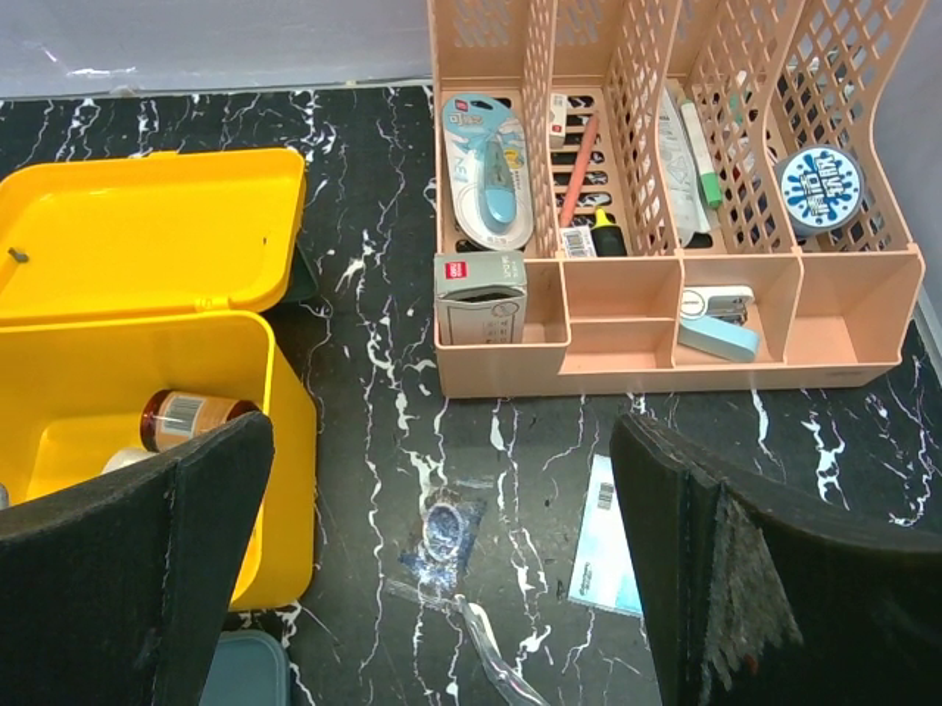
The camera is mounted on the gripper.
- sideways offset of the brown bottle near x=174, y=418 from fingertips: 0.186 m left
